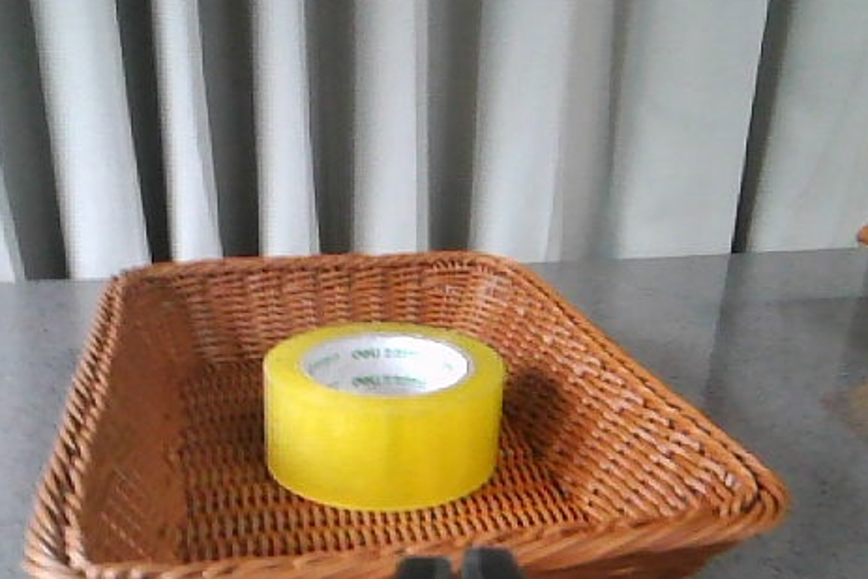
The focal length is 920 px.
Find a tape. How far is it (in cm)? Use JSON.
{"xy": [383, 411], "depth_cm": 37.7}
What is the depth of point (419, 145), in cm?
74.9
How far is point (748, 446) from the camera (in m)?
0.488
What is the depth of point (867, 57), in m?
0.799
